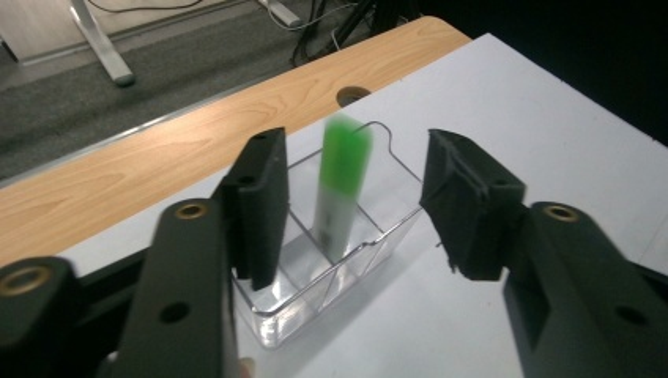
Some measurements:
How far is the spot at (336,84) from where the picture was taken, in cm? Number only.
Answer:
42.2
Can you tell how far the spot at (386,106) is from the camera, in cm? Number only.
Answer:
38.3
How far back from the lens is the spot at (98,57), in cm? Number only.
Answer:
125.0
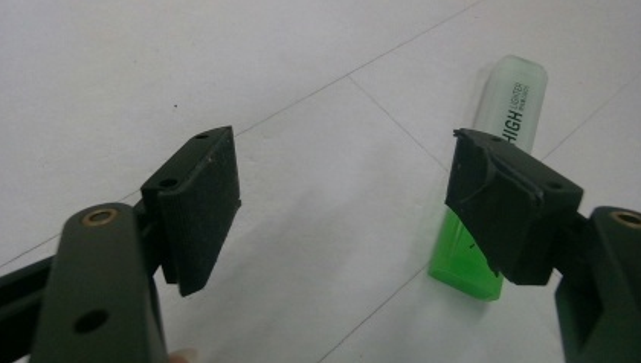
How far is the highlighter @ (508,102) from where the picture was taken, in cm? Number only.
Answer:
15.0
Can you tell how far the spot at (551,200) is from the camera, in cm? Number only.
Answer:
7.3
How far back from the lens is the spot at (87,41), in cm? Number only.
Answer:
17.1
